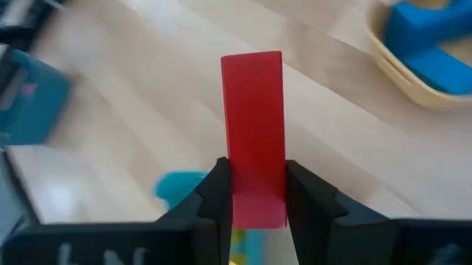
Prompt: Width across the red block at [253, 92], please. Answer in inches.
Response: About 0.9 inches, judging by the image.

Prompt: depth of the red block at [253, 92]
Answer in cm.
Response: 9.5 centimetres or so.

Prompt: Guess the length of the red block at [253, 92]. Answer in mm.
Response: Best guess, 73 millimetres.

